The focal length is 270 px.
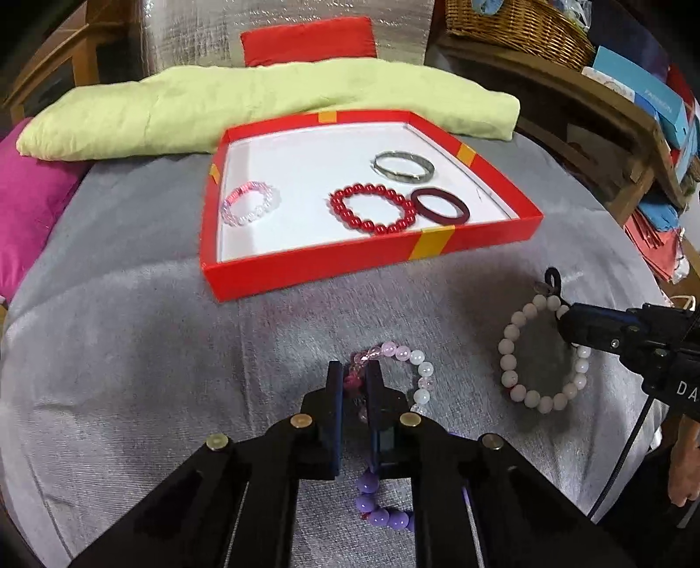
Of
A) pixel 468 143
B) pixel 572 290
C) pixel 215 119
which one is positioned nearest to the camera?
pixel 572 290

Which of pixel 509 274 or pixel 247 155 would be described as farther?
pixel 247 155

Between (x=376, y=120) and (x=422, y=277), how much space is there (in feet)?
0.938

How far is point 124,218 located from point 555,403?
391 mm

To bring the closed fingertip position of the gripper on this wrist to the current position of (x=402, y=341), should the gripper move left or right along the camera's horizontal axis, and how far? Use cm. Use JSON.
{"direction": "right", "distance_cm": 2.9}

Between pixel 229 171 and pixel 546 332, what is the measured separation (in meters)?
0.318

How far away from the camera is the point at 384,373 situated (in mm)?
131

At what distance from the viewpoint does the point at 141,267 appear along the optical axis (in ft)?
0.537

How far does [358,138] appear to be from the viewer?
291 millimetres

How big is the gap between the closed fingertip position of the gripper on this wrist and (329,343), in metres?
0.018

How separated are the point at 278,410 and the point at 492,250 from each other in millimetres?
188

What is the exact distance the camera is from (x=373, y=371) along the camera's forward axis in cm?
10.9

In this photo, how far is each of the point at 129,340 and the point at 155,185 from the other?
21.1 centimetres

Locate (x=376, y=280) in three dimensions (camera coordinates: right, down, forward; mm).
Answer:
(16, -12, 165)

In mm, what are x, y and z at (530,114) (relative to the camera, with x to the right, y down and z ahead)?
(641, -657, 612)

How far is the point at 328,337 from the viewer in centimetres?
14.1

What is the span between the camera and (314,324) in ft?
0.478

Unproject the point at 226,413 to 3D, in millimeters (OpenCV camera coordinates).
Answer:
(-60, 56, 113)

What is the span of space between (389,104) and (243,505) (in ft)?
1.425

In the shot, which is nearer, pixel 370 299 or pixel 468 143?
pixel 370 299

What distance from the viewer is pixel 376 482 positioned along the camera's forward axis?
0.324 feet

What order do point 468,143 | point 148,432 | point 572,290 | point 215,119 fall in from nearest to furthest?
point 148,432, point 572,290, point 215,119, point 468,143

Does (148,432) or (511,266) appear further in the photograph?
(511,266)

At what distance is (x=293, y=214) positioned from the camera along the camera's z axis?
19.3cm

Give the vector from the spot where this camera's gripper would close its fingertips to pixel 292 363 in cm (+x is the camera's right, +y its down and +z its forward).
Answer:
(-2.9, -0.2, 0.1)

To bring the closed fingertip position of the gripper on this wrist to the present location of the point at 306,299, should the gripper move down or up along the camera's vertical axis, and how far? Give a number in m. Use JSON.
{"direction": "up", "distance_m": 0.035}

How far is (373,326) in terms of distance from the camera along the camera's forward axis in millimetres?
147
